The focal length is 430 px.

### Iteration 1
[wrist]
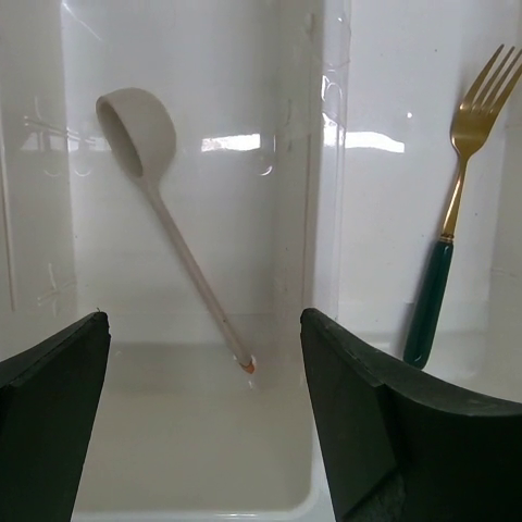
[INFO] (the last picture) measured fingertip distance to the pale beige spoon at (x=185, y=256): 11 centimeters

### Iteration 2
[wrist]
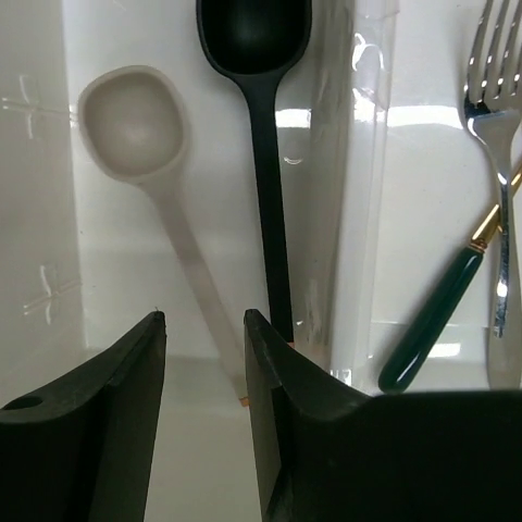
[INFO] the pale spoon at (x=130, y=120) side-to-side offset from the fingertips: left 4 centimeters
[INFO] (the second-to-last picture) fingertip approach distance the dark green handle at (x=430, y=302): 7 centimeters

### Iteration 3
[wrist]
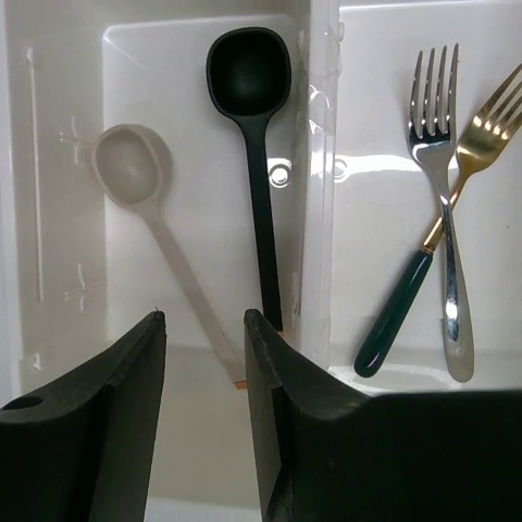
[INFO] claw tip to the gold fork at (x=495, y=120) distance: 21 centimeters
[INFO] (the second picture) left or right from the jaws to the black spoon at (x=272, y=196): right
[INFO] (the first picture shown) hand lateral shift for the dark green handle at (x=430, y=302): right 14 centimeters
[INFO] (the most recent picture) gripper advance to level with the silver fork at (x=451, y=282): 7 centimeters
